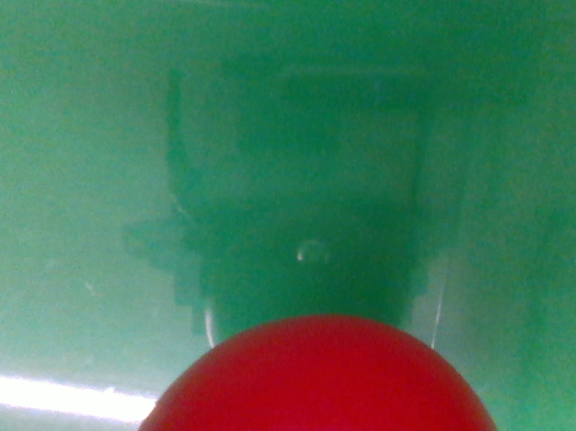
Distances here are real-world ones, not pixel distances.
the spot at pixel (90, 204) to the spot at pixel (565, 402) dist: 14.0 centimeters
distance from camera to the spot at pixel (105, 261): 20.6 centimeters
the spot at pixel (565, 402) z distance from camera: 21.5 centimeters
